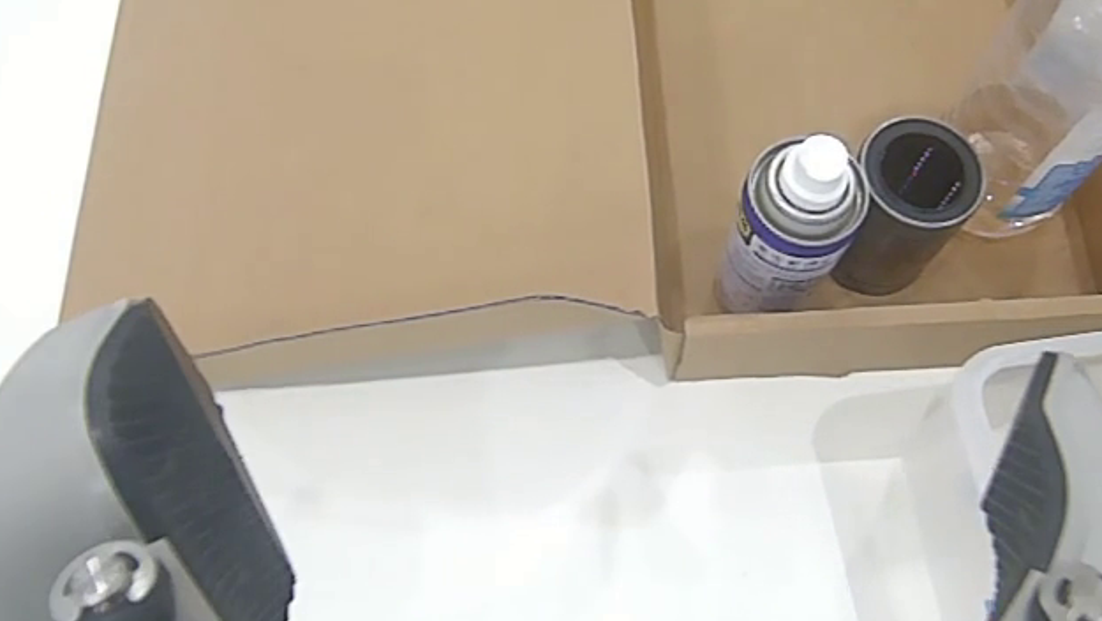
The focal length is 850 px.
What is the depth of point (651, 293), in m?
0.31
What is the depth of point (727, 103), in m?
0.42
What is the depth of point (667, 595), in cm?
34.3
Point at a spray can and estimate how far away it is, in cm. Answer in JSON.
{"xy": [806, 187], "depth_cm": 28.9}
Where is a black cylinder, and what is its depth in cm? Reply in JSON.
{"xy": [924, 175], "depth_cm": 34.0}
